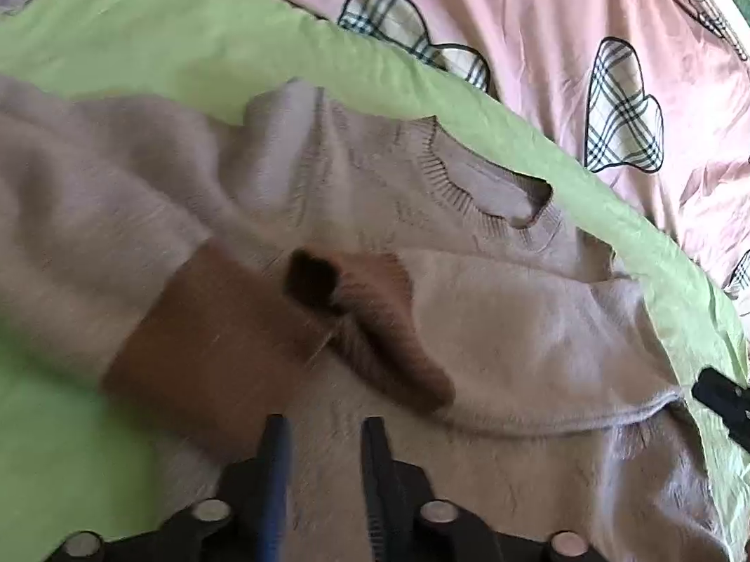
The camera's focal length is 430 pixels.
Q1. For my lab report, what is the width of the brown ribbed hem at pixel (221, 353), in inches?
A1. I'd estimate 2.4 inches.

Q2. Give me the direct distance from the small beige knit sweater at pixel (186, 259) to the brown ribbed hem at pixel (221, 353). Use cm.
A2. approx 4.0 centimetres

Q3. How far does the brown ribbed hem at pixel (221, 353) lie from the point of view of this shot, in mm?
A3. Its depth is about 151 millimetres.

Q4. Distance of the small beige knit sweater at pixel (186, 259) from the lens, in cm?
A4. I'd say 16.0 centimetres.

